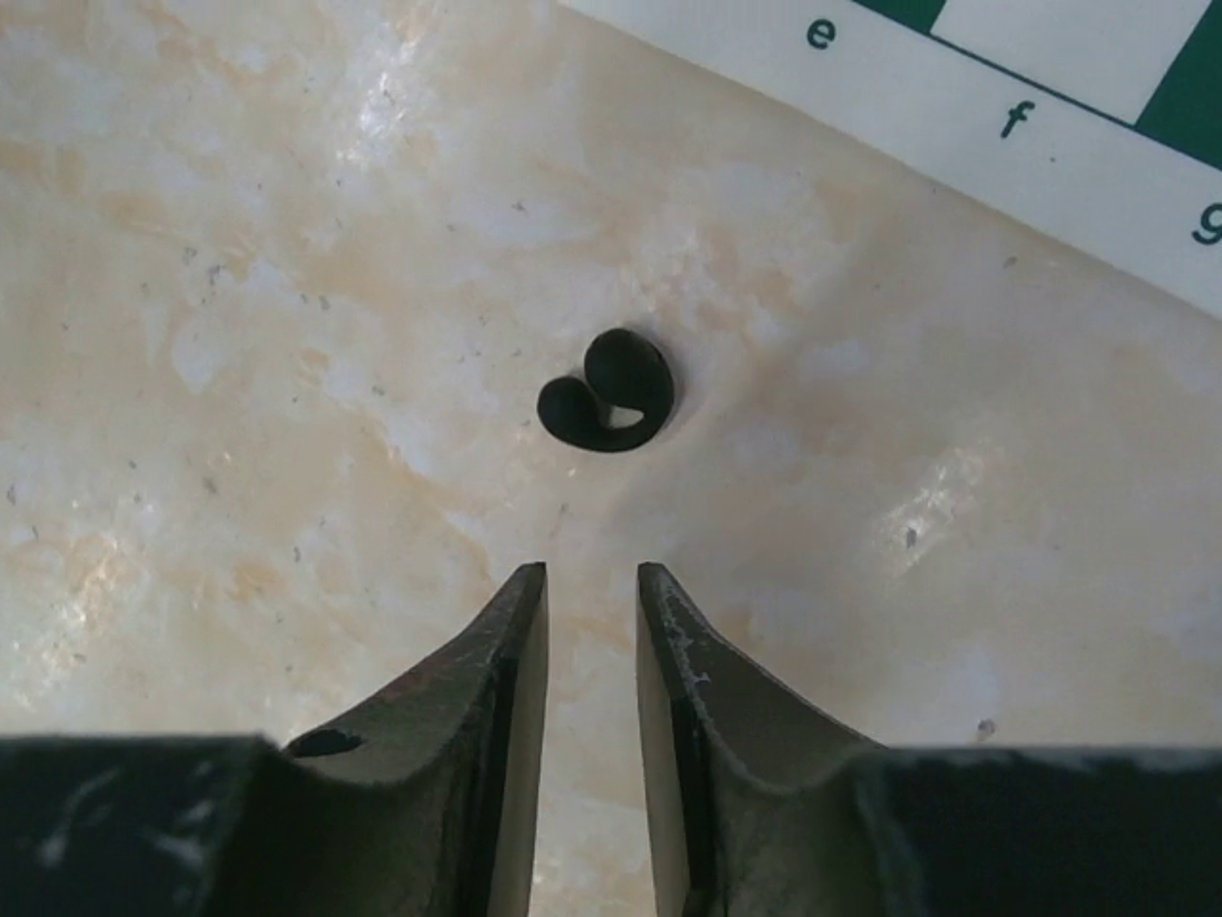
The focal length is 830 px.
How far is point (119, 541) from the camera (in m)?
0.209
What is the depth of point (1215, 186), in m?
0.136
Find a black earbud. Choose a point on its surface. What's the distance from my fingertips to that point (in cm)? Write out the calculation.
Where the fingertips would meet: pixel (593, 578), depth ≈ 14.9 cm
Black earbud: pixel (629, 383), depth ≈ 15.9 cm
Forward = object depth - fingertip depth = 15.9 - 14.9 = 1.0 cm
Right of the fingertips ≈ 0.7 cm
Down from the fingertips ≈ -3.6 cm
Distance = √(forward² + right² + down²) = √(1.0² + 0.7² + (-3.6)²) = 3.8 cm
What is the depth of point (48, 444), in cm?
20.7
